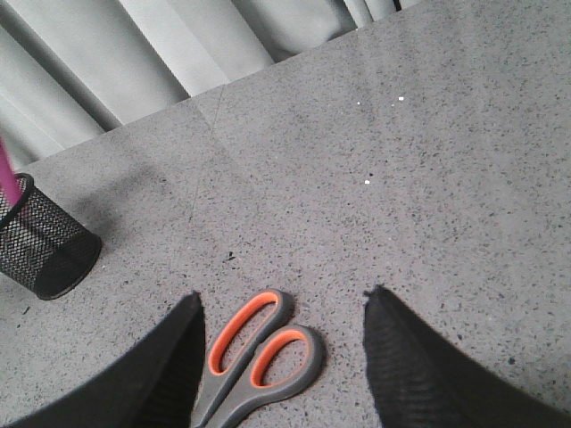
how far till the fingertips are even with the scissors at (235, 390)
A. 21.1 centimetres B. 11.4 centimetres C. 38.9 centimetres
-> B
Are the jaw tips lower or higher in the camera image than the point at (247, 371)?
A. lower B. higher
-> B
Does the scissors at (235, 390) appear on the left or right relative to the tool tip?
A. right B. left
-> B
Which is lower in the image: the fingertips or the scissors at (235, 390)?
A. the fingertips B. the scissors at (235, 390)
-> B
